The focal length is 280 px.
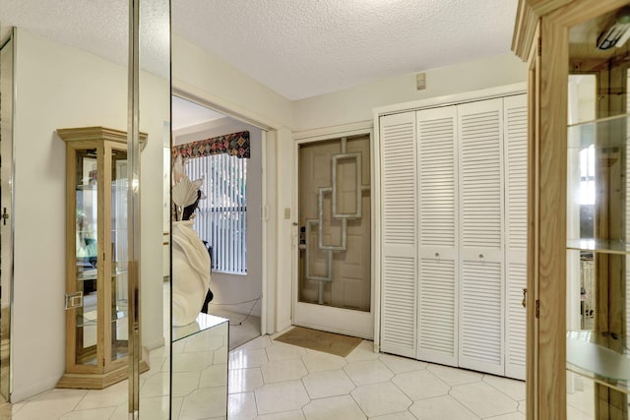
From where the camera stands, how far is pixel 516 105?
6.88 ft

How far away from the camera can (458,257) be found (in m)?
2.28

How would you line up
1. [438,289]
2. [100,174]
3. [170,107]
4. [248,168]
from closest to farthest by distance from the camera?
[100,174] < [170,107] < [438,289] < [248,168]

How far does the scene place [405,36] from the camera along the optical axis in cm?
207

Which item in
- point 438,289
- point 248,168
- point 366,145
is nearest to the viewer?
point 438,289

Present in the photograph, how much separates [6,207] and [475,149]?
101 inches

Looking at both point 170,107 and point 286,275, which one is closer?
point 170,107

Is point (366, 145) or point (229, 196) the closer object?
point (366, 145)

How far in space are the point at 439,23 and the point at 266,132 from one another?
6.04ft

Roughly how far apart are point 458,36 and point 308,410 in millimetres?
2768

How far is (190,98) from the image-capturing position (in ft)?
7.09

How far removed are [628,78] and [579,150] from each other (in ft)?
0.98

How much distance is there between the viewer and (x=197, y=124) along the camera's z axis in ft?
13.3

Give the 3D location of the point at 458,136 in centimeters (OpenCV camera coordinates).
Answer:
(116, -60, 229)

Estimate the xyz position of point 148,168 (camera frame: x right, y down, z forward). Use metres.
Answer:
(-0.52, -0.13, 0.88)

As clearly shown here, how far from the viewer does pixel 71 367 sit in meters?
0.67

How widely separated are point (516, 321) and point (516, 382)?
0.44 meters

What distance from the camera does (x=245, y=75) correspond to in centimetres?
263

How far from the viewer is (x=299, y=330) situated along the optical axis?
3.06 meters

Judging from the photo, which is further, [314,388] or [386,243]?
[386,243]

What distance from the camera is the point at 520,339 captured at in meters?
2.06

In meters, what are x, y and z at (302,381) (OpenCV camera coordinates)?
(-0.09, 1.27, 2.09)

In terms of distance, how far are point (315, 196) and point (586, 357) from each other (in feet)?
8.51
